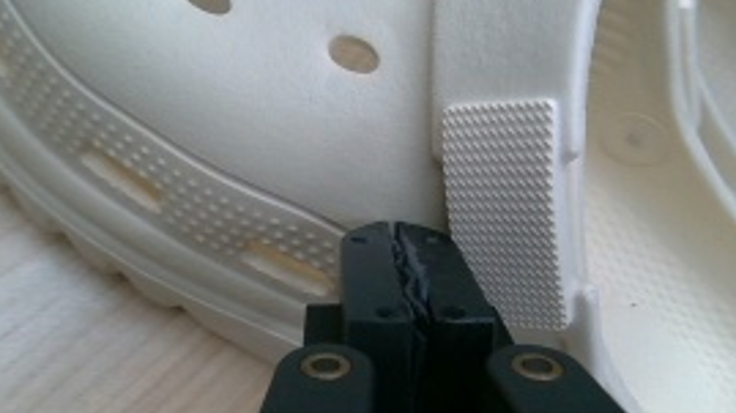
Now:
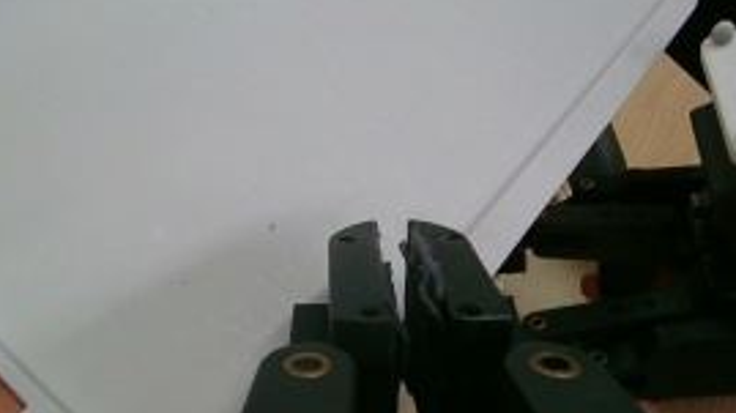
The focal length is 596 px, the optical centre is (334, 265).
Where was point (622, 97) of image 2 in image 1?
out of view
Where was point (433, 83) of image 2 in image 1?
out of view
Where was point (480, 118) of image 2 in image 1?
out of view
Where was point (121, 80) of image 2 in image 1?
out of view
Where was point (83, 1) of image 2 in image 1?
out of view
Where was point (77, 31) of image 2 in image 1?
out of view
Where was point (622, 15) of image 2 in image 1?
out of view
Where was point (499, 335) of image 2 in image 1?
on the gripper
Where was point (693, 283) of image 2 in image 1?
out of view
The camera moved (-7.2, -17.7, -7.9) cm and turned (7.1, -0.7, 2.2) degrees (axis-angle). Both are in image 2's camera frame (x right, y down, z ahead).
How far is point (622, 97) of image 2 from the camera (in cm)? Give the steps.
In image 1: out of view, so can't triangulate
Estimated depth ≈ 16.0 cm
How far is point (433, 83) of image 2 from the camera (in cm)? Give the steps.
In image 1: out of view, so can't triangulate
Estimated depth ≈ 14.4 cm
